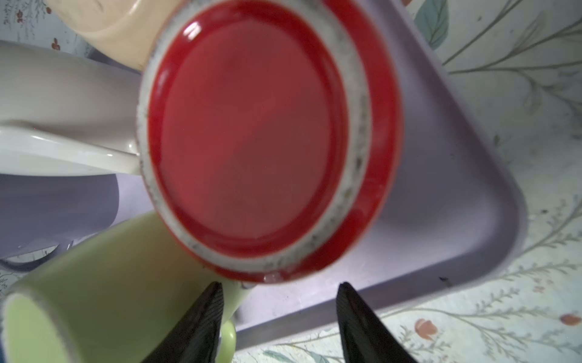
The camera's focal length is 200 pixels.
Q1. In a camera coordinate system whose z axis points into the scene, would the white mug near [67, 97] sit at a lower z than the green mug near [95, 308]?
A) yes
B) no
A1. B

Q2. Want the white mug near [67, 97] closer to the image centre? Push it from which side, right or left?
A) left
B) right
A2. A

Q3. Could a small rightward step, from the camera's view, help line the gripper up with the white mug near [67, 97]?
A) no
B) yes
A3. A

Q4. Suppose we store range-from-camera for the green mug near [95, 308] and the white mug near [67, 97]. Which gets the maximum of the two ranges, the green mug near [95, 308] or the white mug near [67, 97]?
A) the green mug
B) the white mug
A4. B

